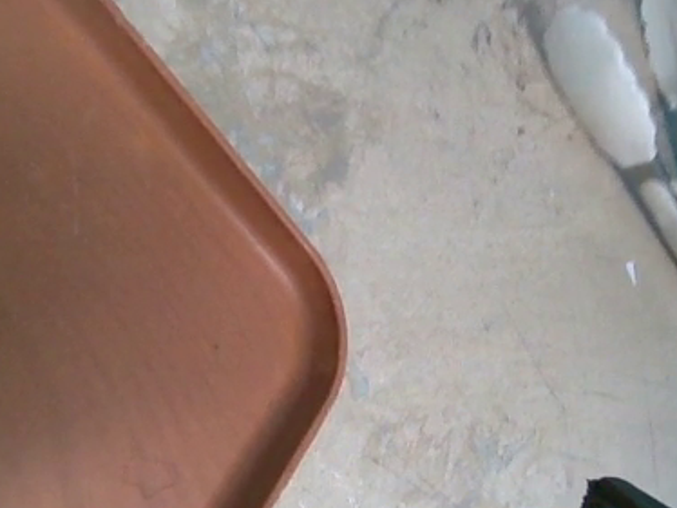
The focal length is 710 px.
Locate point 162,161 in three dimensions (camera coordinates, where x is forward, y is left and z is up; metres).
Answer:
(0.199, 0.051, 0.026)

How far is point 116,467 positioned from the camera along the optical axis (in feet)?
0.563

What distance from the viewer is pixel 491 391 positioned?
284mm

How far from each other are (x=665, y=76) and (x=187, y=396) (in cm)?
40.7

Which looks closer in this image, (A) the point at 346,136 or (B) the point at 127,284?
(B) the point at 127,284

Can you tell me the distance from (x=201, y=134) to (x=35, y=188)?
0.051 meters

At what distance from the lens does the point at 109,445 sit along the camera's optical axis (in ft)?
0.563

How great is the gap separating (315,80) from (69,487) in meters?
0.159

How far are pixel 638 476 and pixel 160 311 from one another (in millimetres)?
264

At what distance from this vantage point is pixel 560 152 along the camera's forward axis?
1.190 feet

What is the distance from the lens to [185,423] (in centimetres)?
18.7

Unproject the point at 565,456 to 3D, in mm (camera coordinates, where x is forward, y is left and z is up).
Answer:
(309, -97, -87)

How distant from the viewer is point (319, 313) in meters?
0.222

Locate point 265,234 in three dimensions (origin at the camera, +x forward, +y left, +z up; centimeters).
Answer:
(21.6, 2.3, 0.6)

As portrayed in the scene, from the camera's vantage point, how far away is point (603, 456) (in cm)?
33.0

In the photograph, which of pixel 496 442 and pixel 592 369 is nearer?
pixel 496 442

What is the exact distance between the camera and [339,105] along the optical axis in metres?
0.259

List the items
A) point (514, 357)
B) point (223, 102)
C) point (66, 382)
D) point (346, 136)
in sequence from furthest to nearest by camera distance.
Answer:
point (514, 357) > point (346, 136) > point (223, 102) > point (66, 382)

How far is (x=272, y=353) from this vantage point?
212 mm

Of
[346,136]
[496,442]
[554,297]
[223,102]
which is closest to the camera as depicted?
[223,102]

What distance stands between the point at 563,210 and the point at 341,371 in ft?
0.597

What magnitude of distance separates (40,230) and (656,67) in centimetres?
42.1

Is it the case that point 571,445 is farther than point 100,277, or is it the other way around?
point 571,445
